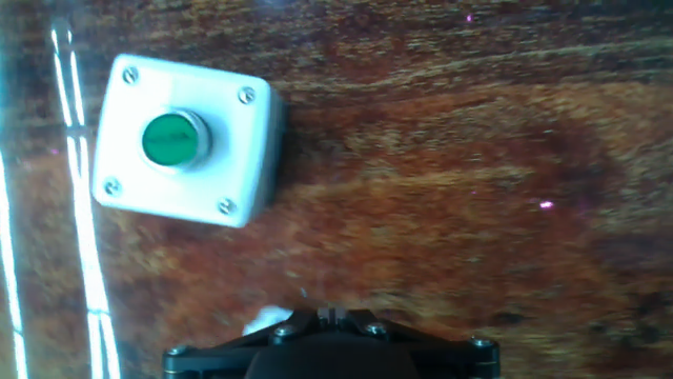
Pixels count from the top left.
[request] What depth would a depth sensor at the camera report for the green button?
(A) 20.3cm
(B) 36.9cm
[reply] A
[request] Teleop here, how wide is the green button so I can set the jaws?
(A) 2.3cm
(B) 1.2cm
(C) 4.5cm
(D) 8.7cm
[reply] A
